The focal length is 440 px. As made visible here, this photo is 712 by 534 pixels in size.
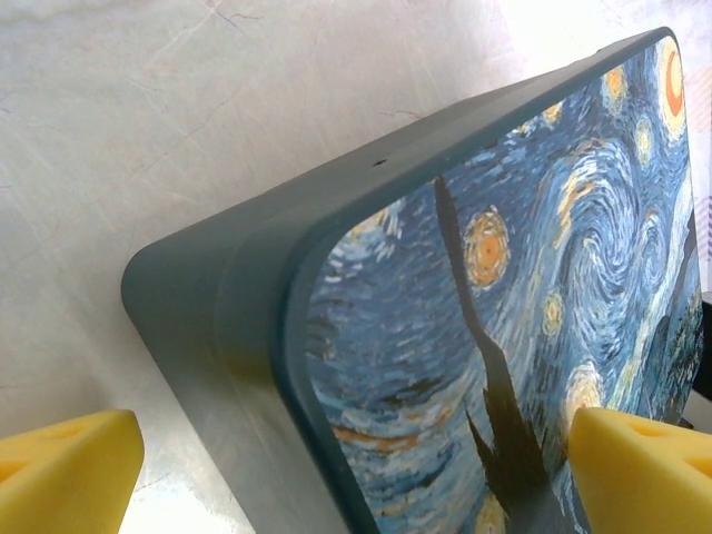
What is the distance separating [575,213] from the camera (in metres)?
0.09

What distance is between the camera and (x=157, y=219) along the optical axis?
4.24 inches

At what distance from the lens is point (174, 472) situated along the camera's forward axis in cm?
11.1

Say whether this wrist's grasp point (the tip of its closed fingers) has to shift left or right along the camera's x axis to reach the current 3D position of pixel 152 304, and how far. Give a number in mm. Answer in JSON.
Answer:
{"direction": "left", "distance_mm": 39}

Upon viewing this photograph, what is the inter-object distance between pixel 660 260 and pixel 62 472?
16.1cm

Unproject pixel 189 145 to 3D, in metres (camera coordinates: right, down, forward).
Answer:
(-0.041, -0.032, 0.113)

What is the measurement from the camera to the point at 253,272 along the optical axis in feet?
0.17

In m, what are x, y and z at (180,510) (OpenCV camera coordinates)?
(-0.044, 0.063, 0.112)

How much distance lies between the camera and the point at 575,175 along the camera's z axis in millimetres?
93

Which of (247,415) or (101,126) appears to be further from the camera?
(101,126)

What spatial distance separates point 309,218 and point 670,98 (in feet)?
0.47

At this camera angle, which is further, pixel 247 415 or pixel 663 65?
pixel 663 65

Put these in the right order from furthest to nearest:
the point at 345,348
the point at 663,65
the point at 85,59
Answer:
the point at 663,65 → the point at 85,59 → the point at 345,348

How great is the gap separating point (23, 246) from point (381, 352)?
0.265 feet

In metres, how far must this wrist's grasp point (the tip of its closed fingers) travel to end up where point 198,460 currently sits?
0.05

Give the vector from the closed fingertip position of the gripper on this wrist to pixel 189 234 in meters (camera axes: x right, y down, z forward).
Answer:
(-0.036, -0.043, 0.004)

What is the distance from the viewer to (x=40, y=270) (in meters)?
0.09

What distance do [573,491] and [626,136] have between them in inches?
3.46

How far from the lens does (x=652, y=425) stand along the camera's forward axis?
3.17 inches

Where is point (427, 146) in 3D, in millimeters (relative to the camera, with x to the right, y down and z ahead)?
(13, -21, 74)

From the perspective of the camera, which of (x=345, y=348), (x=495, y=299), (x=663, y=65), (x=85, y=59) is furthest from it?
(x=663, y=65)

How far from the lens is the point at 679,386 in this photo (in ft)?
0.50

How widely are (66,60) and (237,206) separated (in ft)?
0.16

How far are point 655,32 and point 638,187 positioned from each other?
0.05 meters

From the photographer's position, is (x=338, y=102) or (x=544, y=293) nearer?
(x=544, y=293)

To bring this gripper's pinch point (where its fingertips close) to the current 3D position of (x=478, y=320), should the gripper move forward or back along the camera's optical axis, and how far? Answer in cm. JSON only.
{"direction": "back", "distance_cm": 2.2}

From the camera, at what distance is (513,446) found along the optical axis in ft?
0.26
